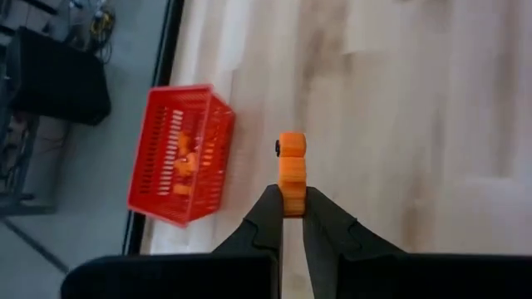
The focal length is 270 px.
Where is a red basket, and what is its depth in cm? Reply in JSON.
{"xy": [187, 110], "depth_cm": 36.8}
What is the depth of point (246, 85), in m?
0.33
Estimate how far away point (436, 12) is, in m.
0.23
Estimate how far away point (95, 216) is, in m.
2.04
